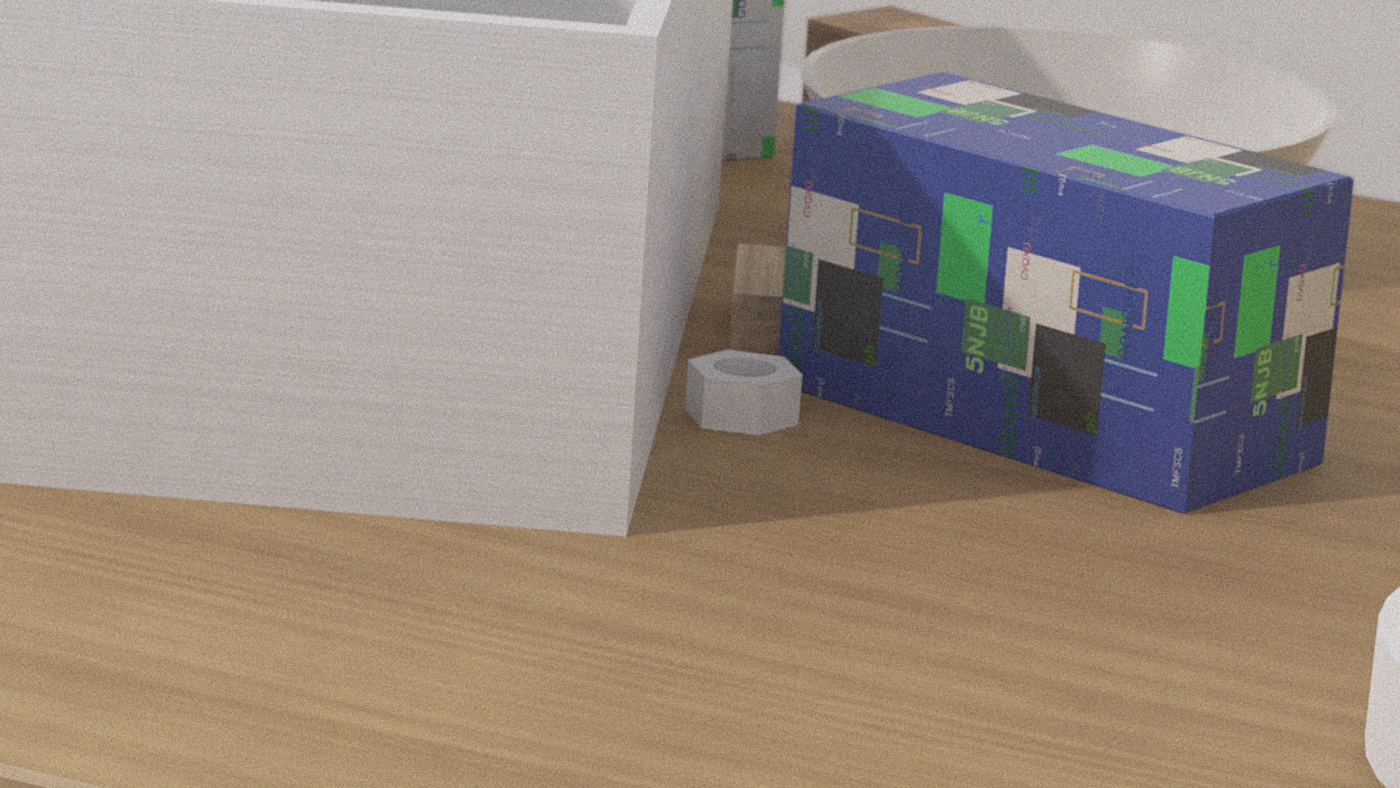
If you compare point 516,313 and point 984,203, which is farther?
point 984,203

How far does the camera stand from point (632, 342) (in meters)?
1.06

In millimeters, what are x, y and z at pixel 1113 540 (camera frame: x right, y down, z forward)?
(98, 35, 1094)

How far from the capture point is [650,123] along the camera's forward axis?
1044 millimetres

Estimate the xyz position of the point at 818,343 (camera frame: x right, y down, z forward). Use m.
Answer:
(0.030, -0.013, 1.182)

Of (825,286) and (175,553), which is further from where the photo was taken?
(825,286)

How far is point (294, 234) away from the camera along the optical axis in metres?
1.06

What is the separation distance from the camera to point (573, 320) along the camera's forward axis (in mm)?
1059

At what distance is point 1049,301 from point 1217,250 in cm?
5.1

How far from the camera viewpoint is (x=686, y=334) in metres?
1.23

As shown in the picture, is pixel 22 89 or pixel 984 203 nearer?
pixel 22 89

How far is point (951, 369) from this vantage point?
45.43 inches

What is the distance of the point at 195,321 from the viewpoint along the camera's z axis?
106.7cm

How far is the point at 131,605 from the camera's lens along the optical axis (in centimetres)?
101.0

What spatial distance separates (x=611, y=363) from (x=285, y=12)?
110 millimetres

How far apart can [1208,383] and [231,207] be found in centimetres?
24.0

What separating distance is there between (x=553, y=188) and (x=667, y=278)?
102mm

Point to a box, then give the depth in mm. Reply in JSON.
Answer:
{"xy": [1065, 286], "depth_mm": 1125}
